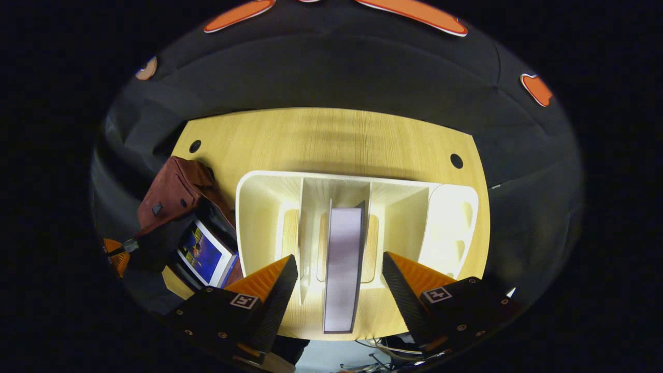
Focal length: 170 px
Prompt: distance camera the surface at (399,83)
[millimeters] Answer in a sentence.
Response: Looking through the camera, the surface at (399,83) is about 250 mm away.

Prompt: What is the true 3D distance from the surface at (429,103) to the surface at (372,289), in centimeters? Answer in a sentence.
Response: Going straight from the surface at (429,103) to the surface at (372,289) covers 53.0 cm.

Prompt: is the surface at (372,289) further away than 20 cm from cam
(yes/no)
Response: yes

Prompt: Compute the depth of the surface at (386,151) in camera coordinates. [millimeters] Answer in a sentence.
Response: Seen from the camera, the surface at (386,151) lies at a depth of 422 mm.

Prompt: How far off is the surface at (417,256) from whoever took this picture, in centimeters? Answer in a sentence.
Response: The surface at (417,256) has a depth from the camera of 19.9 cm.

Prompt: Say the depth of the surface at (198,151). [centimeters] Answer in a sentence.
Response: The depth of the surface at (198,151) is 40.8 cm.

